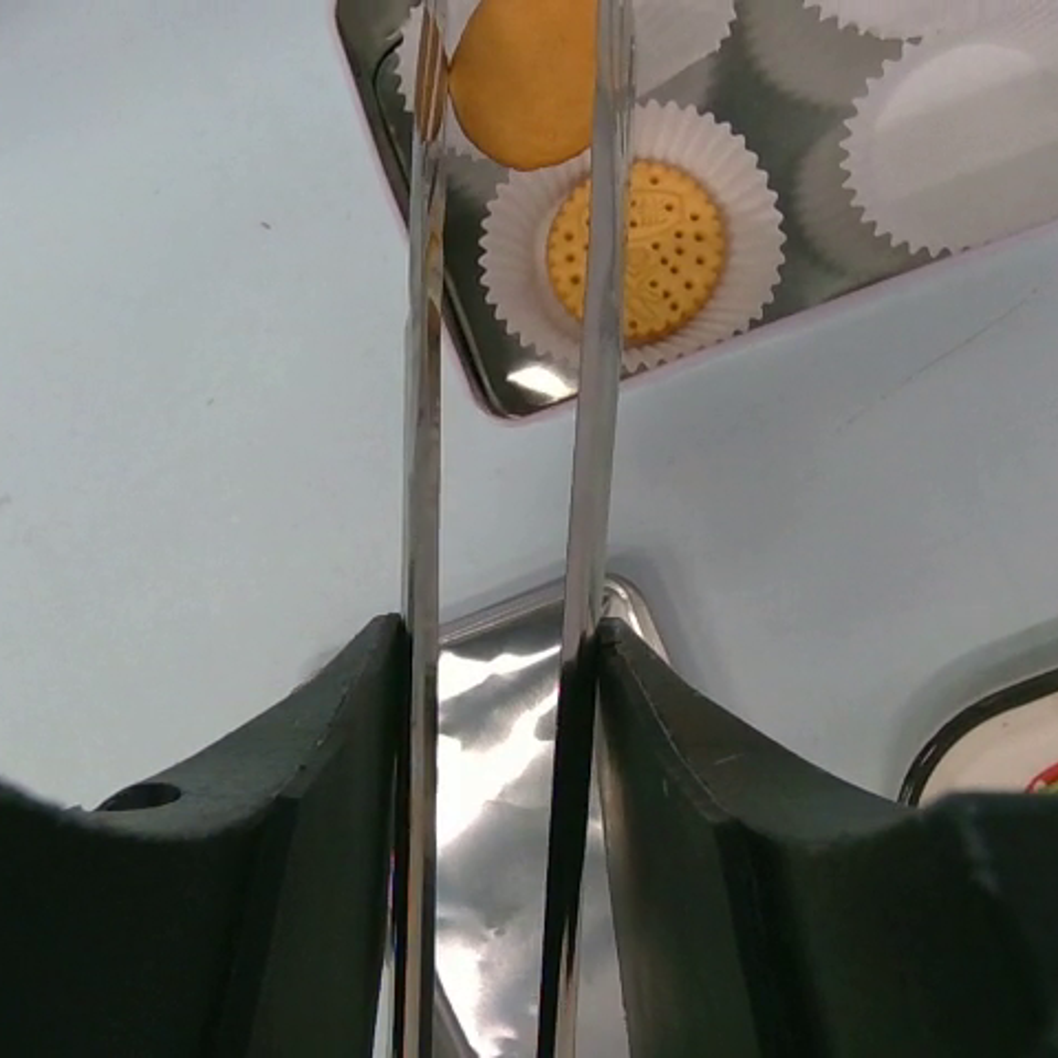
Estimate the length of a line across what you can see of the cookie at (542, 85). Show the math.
Real size ≈ 3.0 cm
Edge pixels: (448, 85), (594, 85)
Apparent size = 594 - 448 = 146 px
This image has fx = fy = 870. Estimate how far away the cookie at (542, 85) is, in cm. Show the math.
Depth = focal length * real size / apparent size = 870 * 3.0 / 146 = 17.9 cm
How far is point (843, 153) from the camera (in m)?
0.221
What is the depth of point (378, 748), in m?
0.109
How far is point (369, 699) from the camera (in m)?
0.106
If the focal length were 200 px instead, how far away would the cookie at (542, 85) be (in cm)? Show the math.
Depth = focal length * real size / apparent size = 200 * 3.0 / 146 = 4.1 cm
